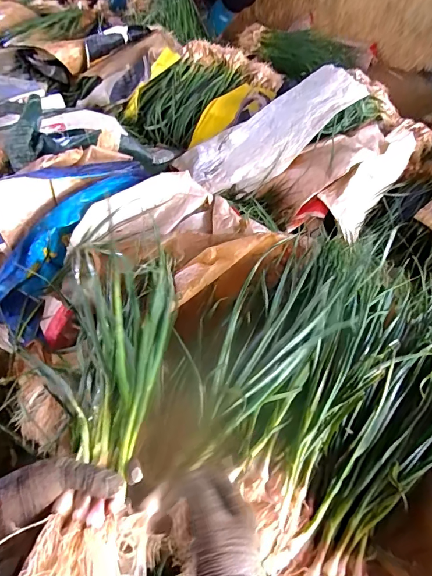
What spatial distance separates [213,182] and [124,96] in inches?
22.70

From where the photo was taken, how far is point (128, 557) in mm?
314

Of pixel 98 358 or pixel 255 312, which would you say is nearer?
pixel 98 358

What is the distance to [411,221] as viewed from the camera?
3.824ft

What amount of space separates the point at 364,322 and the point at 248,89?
3.729 feet

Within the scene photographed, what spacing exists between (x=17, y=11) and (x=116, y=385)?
2.24m

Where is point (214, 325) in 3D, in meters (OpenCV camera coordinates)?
(-0.002, 0.061, 0.622)

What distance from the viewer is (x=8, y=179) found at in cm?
71.5

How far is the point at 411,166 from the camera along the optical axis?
1.50m

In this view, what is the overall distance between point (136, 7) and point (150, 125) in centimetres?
143.8

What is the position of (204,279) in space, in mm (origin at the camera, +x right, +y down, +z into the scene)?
(-20, -14, 649)

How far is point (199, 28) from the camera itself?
2057 mm

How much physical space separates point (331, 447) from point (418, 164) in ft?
4.46

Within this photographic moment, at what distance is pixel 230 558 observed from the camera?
0.31 metres

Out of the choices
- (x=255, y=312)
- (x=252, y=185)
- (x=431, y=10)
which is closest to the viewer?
(x=255, y=312)

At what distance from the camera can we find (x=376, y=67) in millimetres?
2332

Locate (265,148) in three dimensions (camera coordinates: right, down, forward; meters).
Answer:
(0.146, -0.410, 1.129)

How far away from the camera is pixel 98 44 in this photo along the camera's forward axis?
1582mm

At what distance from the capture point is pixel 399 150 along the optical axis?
1.27 meters

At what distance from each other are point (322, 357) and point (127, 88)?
130.5 centimetres

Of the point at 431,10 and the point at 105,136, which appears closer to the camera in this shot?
the point at 105,136

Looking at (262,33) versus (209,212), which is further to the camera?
(262,33)

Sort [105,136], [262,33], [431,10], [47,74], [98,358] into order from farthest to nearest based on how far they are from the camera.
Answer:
1. [262,33]
2. [431,10]
3. [47,74]
4. [105,136]
5. [98,358]
